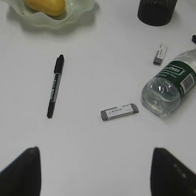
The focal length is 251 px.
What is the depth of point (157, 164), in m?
0.108
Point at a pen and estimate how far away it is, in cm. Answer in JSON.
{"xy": [55, 85], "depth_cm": 44.1}
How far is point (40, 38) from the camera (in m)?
0.528
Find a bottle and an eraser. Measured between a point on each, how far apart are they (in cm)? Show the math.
Bottle: pixel (174, 78), depth: about 38.1 cm
Eraser: pixel (119, 112), depth: about 41.2 cm
Gap in the image plane: about 9.6 cm
Depth gap = 41.2 - 38.1 = 3.1 cm
Total distance = sqrt(gap in the image plane^2 + depth gap^2) = sqrt(9.6^2 + 3.1^2) = 10.1 cm
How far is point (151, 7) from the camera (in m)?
0.540
